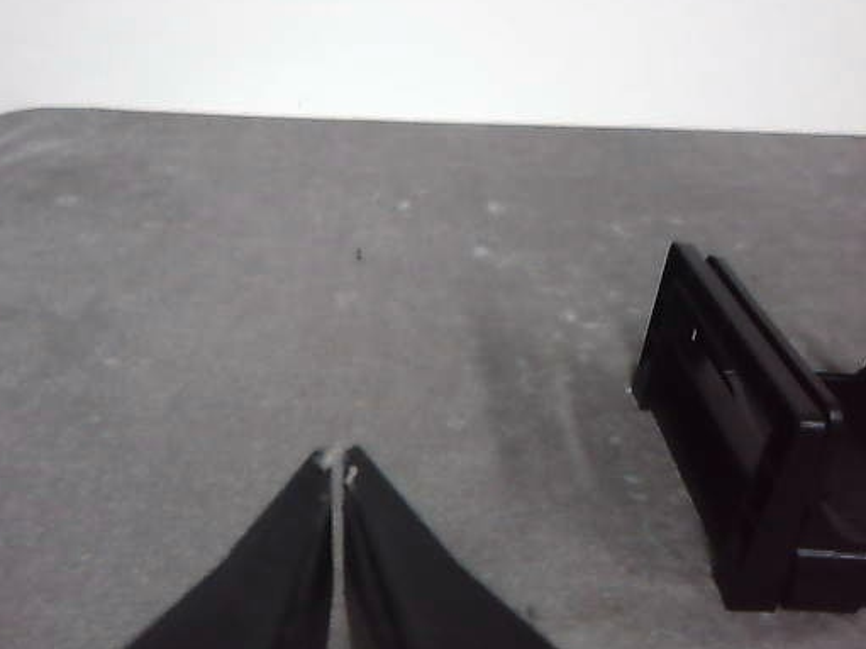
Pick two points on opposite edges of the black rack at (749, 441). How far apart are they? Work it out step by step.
Real size ≈ 10.8 cm
Opposite edges: (749, 295), (749, 610)
Apparent size = 610 - 295 = 315 px
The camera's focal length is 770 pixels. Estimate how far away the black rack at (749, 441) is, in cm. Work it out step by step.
Distance = focal length * real size / apparent size = 770 * 10.8 / 315 = 26.4 cm
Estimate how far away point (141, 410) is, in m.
0.346
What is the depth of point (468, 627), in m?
0.074
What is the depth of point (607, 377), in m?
0.372
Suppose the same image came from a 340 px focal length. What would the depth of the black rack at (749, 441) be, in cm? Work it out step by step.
Distance = focal length * real size / apparent size = 340 * 10.8 / 315 = 11.7 cm
